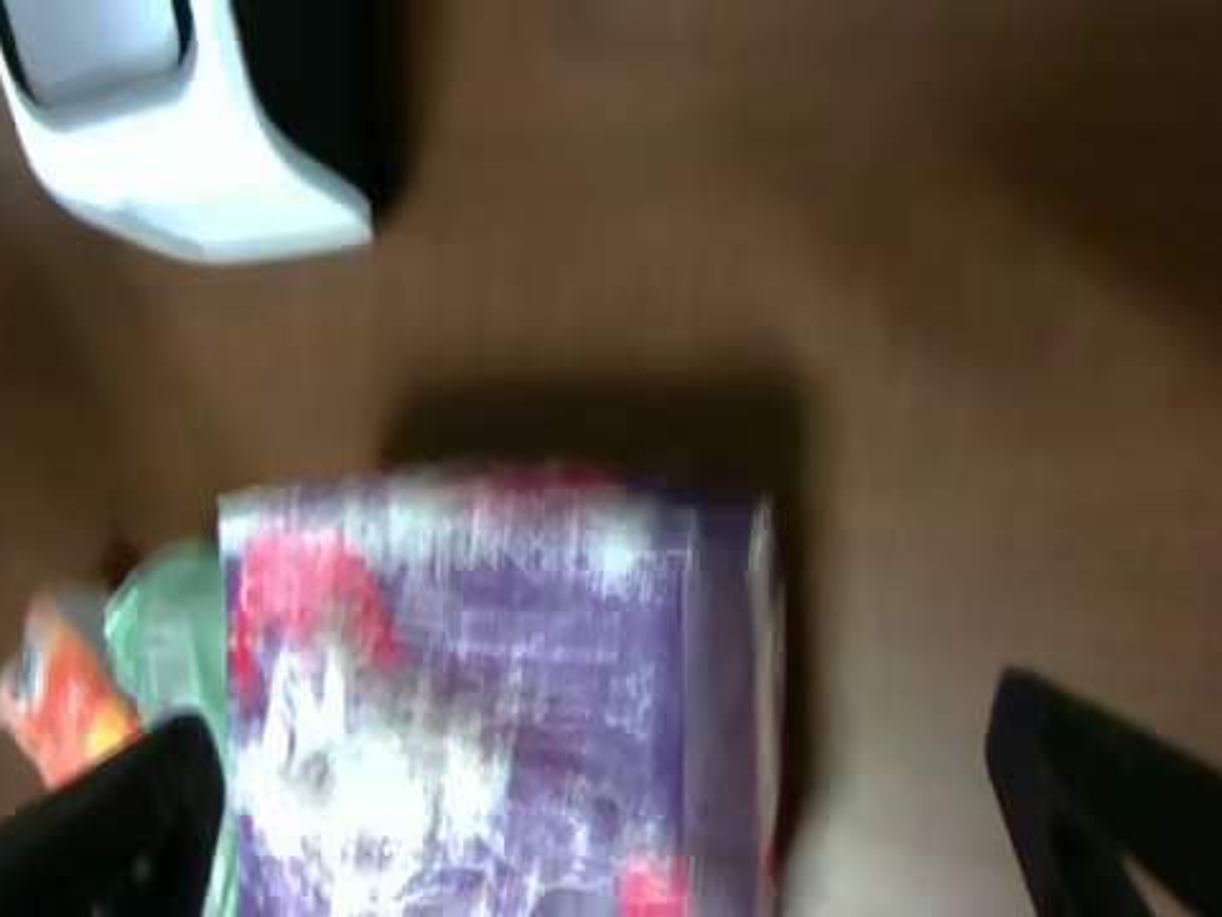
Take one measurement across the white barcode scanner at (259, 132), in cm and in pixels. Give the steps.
Real size ≈ 10.2 cm
Edge pixels: (19, 132), (406, 132)
Size in pixels = 406 - 19 = 387 px
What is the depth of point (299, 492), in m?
0.20
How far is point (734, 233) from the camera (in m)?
0.20
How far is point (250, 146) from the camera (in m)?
0.19
